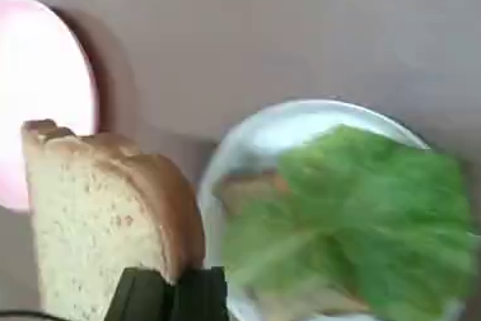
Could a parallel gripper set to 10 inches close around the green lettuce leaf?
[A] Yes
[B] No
[A] Yes
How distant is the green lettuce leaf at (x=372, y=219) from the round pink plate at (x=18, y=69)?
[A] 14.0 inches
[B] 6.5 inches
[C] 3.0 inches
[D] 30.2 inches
[A] 14.0 inches
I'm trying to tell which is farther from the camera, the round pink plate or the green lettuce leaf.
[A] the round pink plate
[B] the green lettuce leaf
[A] the round pink plate
